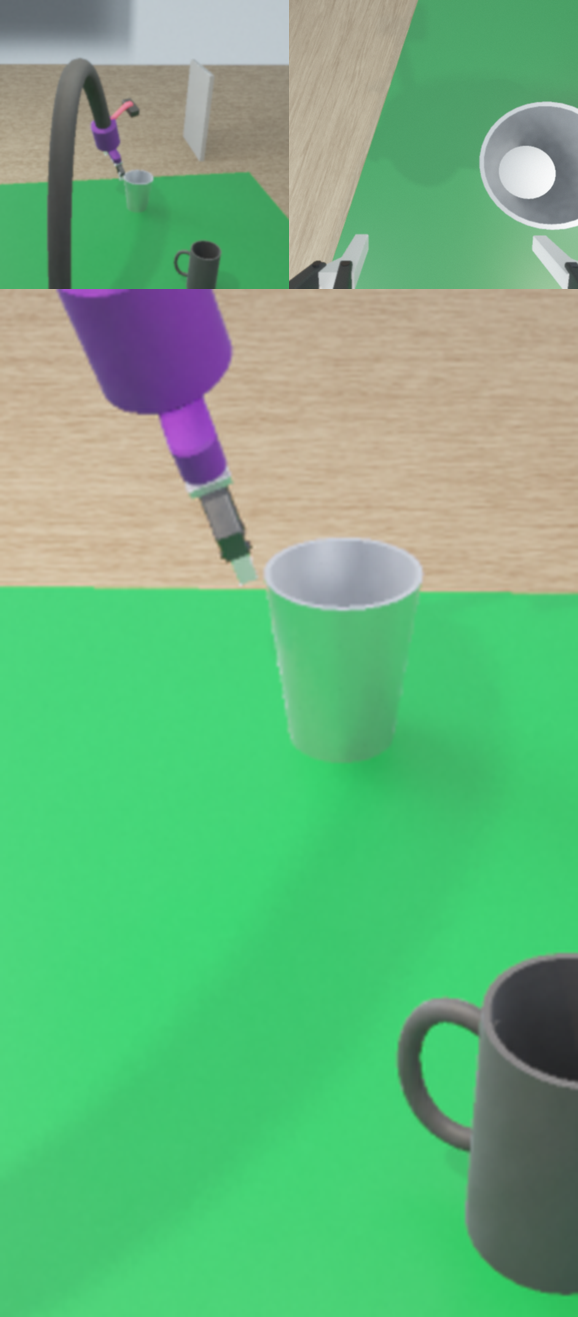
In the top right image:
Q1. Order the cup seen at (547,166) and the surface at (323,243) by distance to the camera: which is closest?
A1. cup seen at (547,166)

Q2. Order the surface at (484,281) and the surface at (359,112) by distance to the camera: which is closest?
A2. surface at (484,281)

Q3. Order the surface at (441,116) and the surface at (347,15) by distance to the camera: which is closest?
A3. surface at (441,116)

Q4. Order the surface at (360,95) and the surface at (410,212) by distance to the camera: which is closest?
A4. surface at (410,212)

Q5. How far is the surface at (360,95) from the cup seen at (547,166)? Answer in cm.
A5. 91.8

